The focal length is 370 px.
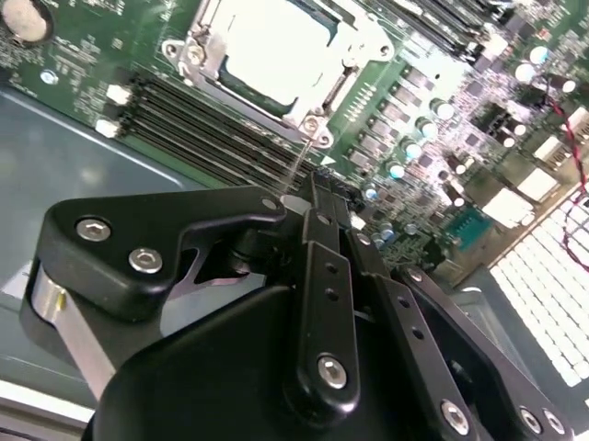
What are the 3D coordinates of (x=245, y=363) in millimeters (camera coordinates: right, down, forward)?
(-9, 26, 65)

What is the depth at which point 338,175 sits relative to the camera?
0.223 metres

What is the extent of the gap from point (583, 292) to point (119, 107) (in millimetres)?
238

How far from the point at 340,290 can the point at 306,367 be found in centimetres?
2.7

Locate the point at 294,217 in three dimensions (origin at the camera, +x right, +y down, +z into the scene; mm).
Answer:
(1, 0, 122)

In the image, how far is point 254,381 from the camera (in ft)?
0.205

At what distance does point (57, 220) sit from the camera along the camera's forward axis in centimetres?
7.0

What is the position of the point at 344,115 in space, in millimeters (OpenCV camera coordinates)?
(29, -58, 203)

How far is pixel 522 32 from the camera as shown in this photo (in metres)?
0.179

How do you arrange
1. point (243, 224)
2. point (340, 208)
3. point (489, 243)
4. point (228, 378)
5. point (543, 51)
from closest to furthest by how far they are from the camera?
point (228, 378) < point (243, 224) < point (340, 208) < point (543, 51) < point (489, 243)

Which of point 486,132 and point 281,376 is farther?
point 486,132

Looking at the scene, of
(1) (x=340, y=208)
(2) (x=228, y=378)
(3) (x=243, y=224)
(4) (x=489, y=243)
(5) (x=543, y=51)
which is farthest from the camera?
(4) (x=489, y=243)

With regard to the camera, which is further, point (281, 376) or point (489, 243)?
point (489, 243)

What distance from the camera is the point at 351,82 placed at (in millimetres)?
190

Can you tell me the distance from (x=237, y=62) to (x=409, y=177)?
4.66 inches

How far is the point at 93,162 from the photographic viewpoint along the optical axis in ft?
0.679

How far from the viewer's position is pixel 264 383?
63 mm

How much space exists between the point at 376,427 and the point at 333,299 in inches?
1.08

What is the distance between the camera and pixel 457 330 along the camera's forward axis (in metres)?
0.098

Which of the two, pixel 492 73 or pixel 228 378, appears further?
pixel 492 73

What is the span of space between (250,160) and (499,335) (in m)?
0.162

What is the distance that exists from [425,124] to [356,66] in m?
0.049

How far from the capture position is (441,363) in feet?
0.252
